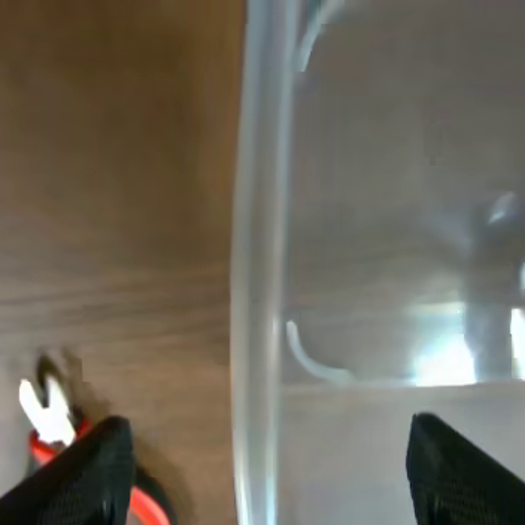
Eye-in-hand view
- jaw alignment to the container at (x=492, y=209) (cm; positive means right and down): (8, -1)
